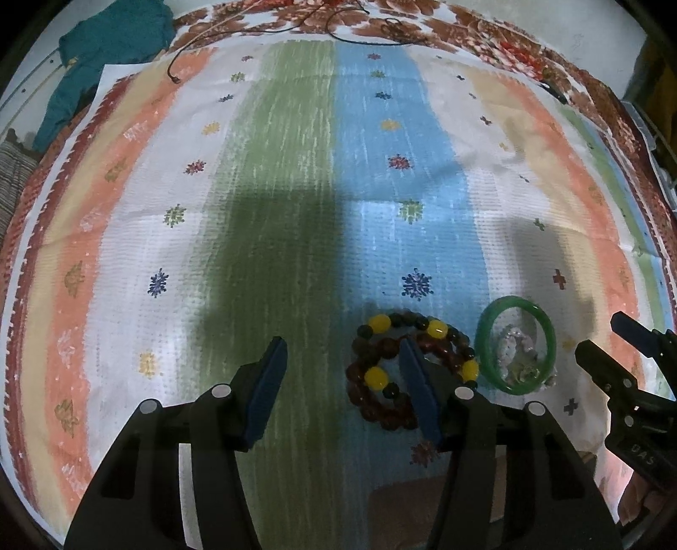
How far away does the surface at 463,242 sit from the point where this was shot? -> 18.8 centimeters
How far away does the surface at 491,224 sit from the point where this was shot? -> 19.4 centimeters
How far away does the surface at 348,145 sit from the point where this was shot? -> 21.6 centimeters
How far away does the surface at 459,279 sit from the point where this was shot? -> 17.7 centimeters
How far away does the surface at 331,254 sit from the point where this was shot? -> 17.8 centimeters
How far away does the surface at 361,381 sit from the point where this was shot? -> 14.7 centimeters
